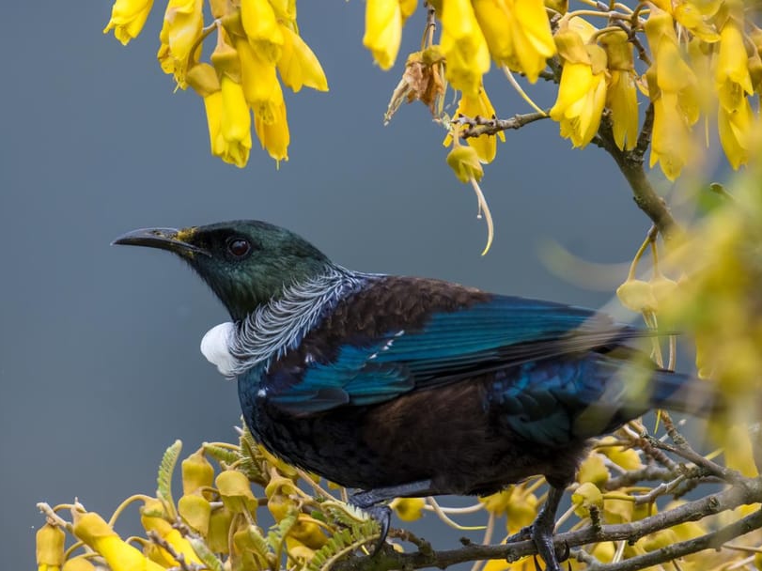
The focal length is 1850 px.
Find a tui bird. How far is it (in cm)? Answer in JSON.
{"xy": [414, 376], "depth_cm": 78.4}
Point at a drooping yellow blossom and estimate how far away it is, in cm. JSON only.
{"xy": [669, 95], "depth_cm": 60.6}
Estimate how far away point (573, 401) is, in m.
0.74
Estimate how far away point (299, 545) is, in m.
0.66
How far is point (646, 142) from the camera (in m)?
0.64
